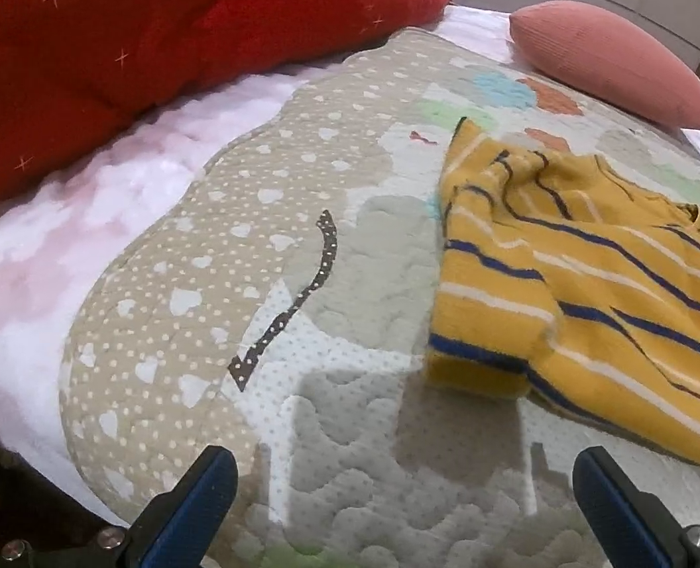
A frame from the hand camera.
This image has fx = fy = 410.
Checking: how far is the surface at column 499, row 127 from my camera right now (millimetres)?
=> 381 mm.
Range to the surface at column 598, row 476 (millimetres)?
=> 80 mm.
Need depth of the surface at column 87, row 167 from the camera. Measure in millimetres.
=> 293 mm.
